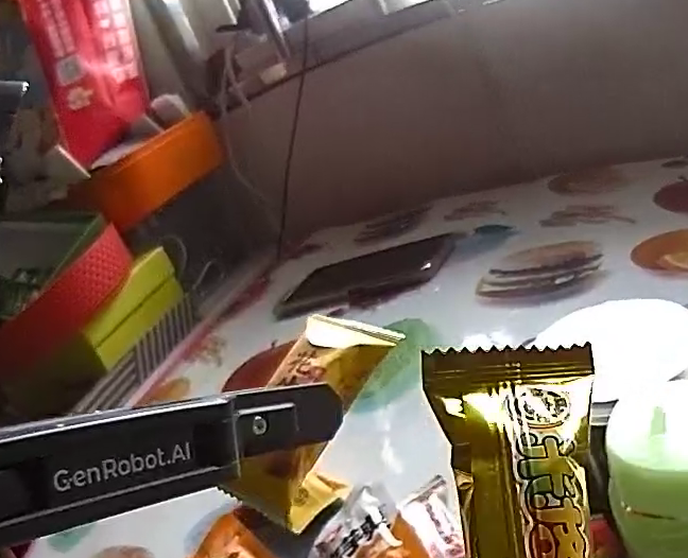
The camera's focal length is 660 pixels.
1. Camera-to-spot at pixel (609, 70) range in inches? Answer in JSON.
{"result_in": 24.0}
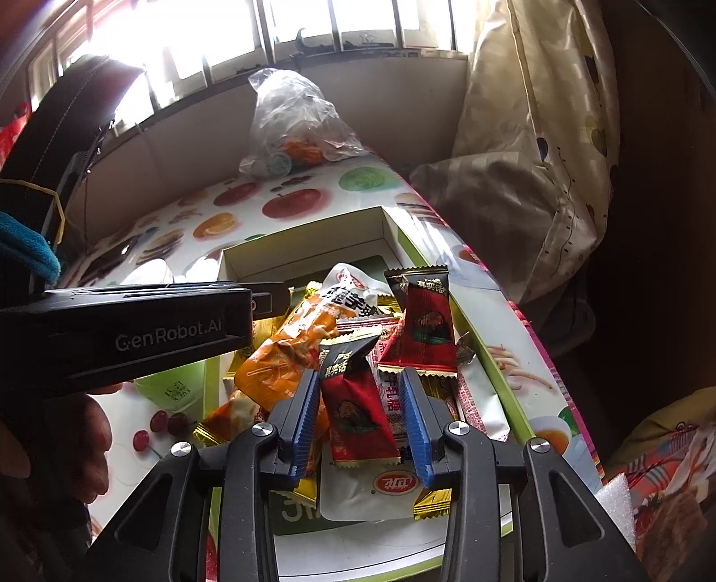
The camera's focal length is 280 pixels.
2. Camera-to-spot at pixel (380, 229) range in inches? Answer in JSON.
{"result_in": 9.6}
